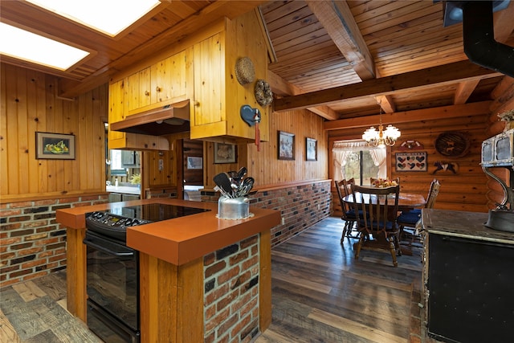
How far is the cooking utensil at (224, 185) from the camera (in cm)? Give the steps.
Endpoints: (221, 172), (229, 198)
Real span ≈ 17.0 cm
Span in pixels = √((229 − 221)² + (198 − 172)²) = 27 px
Focal length ≈ 230 px
Distance = focal length × real span / span in pixels = 230 × 17.0 / 27 = 144.8 cm
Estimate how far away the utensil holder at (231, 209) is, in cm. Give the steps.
Endpoints: (217, 208), (249, 208)
Real span ≈ 20.5 cm
Span in pixels = 249 − 217 = 32 px
Distance = focal length × real span / span in pixels = 230 × 20.5 / 32 = 147.3 cm
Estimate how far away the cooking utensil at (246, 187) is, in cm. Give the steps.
Endpoints: (251, 177), (241, 196)
Real span ≈ 14.2 cm
Span in pixels = √((251 − 241)² + (196 − 177)²) = 21 px
Distance = focal length × real span / span in pixels = 230 × 14.2 / 21 = 155.5 cm
